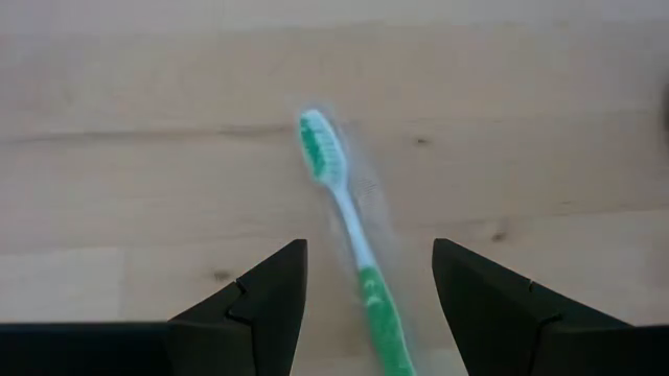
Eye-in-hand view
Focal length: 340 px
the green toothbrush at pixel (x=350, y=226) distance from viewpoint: 5.3 in
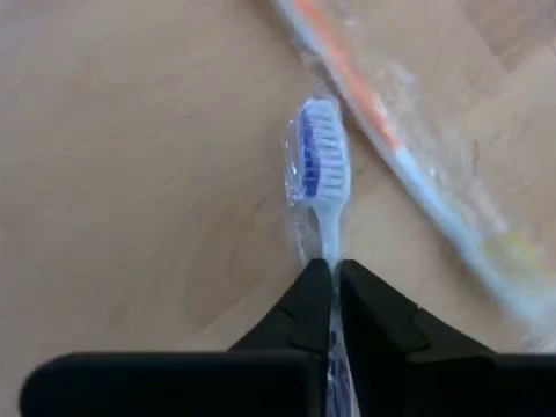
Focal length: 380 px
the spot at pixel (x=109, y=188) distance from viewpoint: 3.5 in
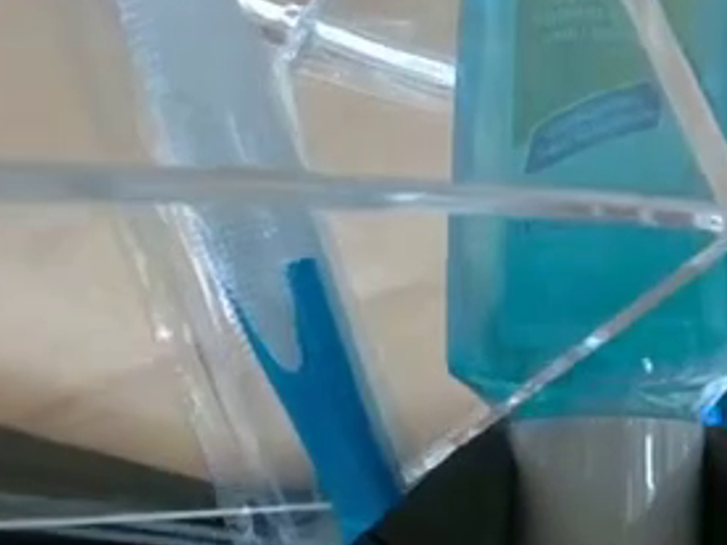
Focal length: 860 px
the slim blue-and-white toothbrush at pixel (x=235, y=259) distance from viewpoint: 4.8 in
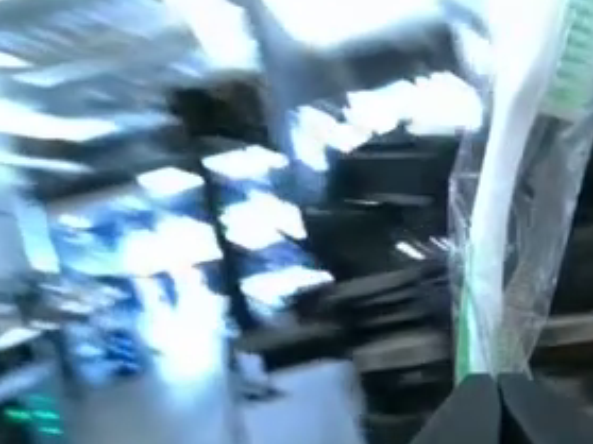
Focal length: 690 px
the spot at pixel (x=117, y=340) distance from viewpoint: 196.6 in
